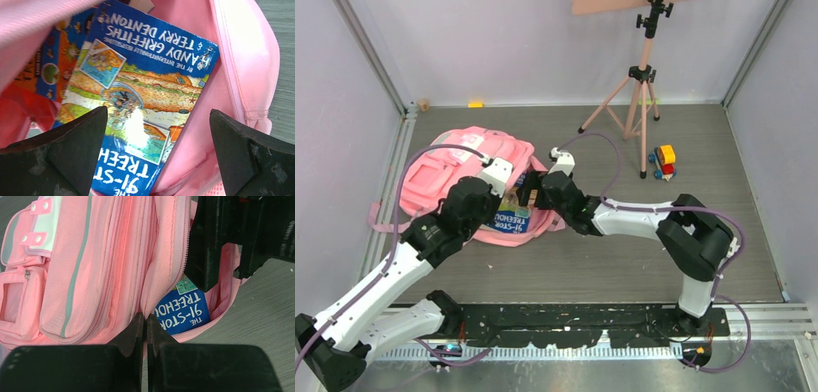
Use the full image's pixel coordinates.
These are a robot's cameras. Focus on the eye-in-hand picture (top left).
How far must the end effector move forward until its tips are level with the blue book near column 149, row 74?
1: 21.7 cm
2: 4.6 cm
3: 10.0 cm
2
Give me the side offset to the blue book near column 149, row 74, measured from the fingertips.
left by 0.8 cm
